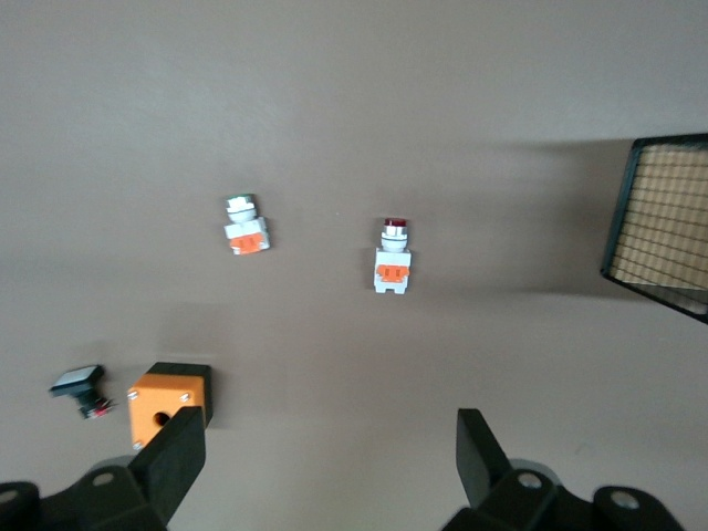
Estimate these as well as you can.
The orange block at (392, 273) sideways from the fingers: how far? It comes to 48mm to the right.
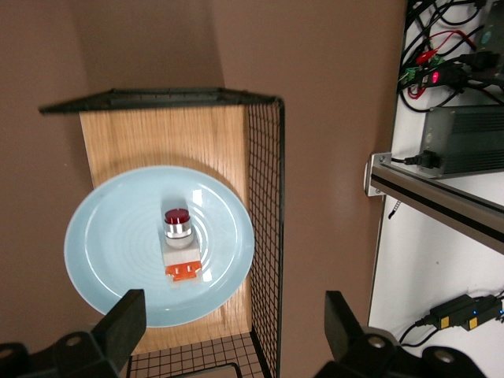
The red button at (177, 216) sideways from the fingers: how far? It comes to 67mm to the left.
